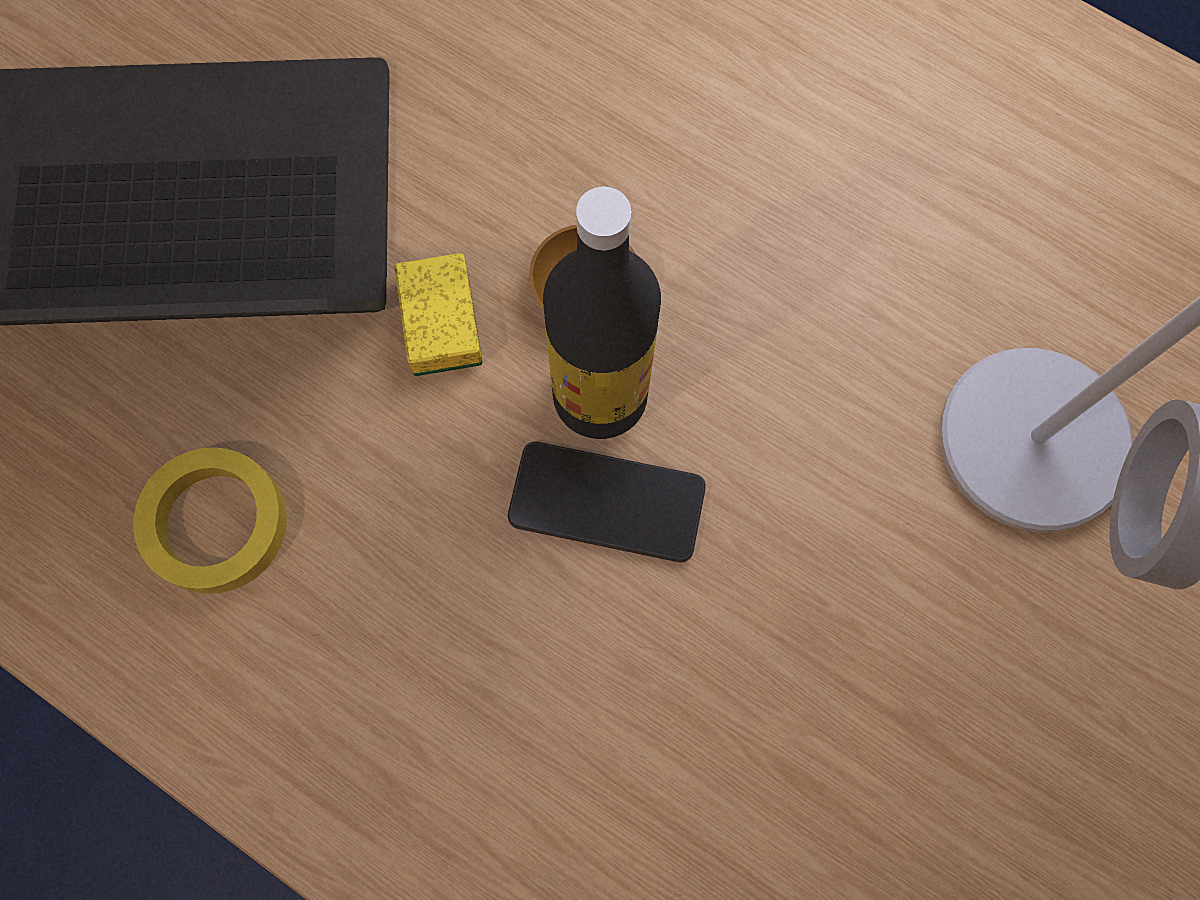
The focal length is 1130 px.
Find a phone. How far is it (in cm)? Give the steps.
Pixel: (607, 501)
Edges: (515, 482), (699, 520)
Apparent span = sqrt((699 - 515)**2 + (520 - 482)**2) = 188 px
Actual span ~ 14.5 cm
Distance = focal length * actual span / apparent span = 1130 * 14.5 / 188 = 87.2 cm
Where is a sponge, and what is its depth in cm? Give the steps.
Pixel: (437, 314)
Edges: (428, 258), (446, 370)
Apparent span = sqrt((446 - 428)**2 + (370 - 258)**2) = 113 px
Actual span ~ 9.2 cm
Distance = focal length * actual span / apparent span = 1130 * 9.2 / 113 = 92.0 cm
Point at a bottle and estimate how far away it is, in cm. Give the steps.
Pixel: (601, 322)
Edges: (544, 313), (659, 313)
Apparent span = 659 - 544 = 115 px
Actual span ~ 7.3 cm
Distance = focal length * actual span / apparent span = 1130 * 7.3 / 115 = 71.7 cm
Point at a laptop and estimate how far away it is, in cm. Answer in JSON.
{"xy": [193, 190], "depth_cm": 93.9}
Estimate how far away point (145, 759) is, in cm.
82.3
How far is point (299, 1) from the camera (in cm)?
100.7
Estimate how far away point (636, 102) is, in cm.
98.0
